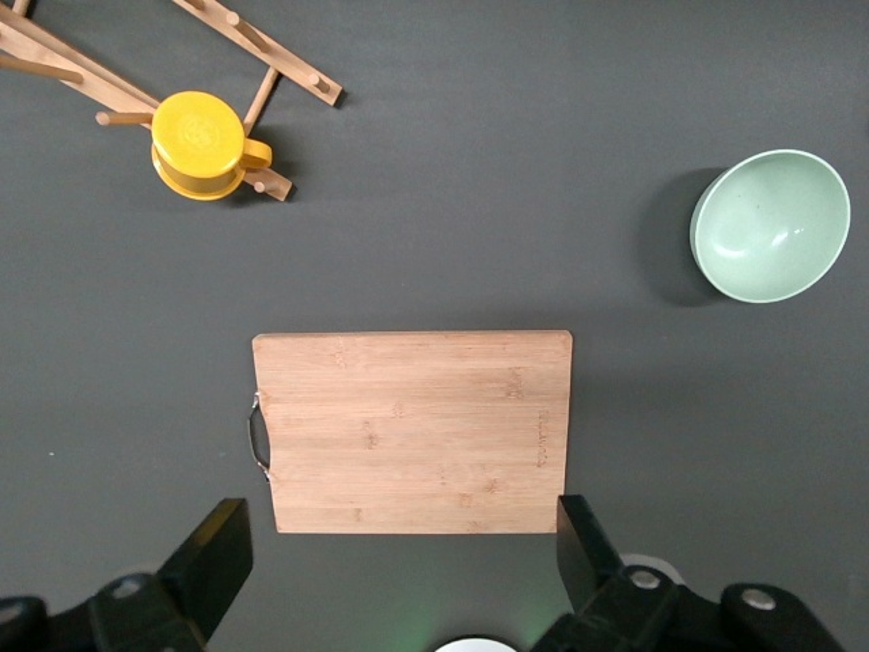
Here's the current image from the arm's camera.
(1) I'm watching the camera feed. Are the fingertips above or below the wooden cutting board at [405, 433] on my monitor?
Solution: In the picture, the fingertips are below the wooden cutting board at [405, 433].
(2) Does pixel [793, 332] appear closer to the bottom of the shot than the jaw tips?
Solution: No.
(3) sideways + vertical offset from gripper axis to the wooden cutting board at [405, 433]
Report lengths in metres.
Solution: You'd move 0.027m left and 0.085m down.
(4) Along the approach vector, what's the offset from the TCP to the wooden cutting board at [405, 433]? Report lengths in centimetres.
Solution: Around 40.4cm to go.
